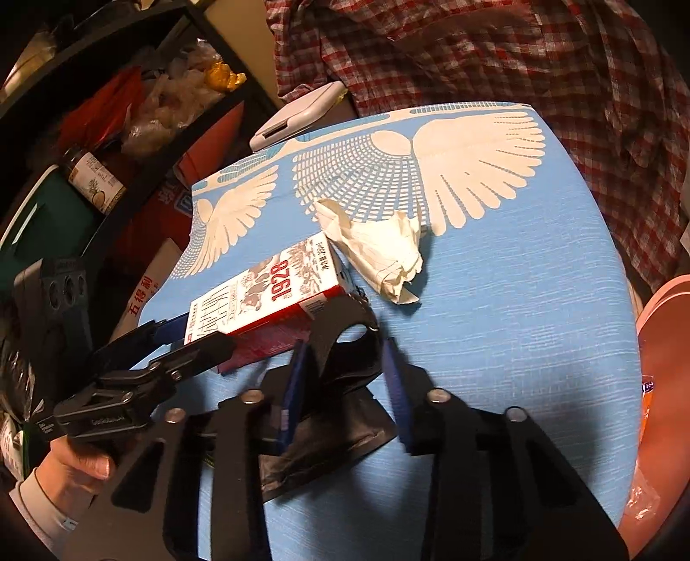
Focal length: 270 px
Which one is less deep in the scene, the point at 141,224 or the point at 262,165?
the point at 262,165

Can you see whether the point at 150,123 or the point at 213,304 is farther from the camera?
the point at 150,123

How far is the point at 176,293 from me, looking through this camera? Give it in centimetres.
approx. 28.2 centimetres

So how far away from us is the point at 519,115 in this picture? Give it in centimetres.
approx. 18.1 centimetres

